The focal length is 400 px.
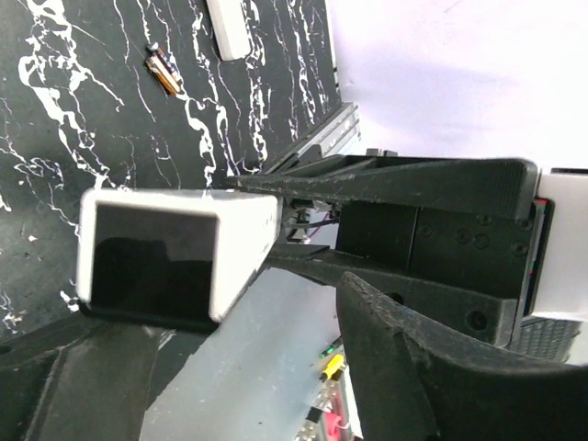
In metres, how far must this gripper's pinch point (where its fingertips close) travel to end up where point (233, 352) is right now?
0.431

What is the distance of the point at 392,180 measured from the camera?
6.74 inches

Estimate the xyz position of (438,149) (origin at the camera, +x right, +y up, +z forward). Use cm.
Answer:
(27.8, 13.8, 80.0)

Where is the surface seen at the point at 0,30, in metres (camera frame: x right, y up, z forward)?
(-0.200, 0.130, 0.251)

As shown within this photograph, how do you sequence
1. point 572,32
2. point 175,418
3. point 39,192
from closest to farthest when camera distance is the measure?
point 39,192 < point 175,418 < point 572,32

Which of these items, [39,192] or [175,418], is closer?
[39,192]

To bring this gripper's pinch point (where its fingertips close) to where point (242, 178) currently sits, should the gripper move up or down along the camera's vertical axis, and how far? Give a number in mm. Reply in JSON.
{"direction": "up", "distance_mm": 38}

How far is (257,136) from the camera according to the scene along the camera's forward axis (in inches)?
21.19

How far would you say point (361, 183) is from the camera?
173mm

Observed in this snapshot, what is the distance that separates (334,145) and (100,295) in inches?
28.08

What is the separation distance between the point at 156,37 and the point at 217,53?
92 millimetres

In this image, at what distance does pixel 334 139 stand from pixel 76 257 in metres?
0.541

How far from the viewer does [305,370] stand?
0.765 metres

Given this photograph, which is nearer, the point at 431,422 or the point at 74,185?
the point at 431,422

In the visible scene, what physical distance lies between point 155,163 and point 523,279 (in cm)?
32.8

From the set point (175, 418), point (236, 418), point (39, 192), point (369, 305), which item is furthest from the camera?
point (236, 418)

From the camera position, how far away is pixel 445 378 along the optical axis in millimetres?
63

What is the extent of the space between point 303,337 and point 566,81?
0.594 m

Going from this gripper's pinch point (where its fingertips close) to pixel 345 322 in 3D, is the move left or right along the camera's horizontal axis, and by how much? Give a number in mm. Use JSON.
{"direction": "right", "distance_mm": 33}

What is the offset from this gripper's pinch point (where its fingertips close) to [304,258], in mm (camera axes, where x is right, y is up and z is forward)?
(21, 1, 41)

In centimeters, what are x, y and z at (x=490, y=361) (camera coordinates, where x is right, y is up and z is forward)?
(3.1, -2.3, 6.6)

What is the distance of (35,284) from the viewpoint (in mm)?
290

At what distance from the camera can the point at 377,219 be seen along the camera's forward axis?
21.3 centimetres

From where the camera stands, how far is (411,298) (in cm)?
17.4

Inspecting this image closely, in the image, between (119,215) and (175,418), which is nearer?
(119,215)

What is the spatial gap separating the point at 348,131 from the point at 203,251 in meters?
0.768

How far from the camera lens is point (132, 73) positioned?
1.147 ft
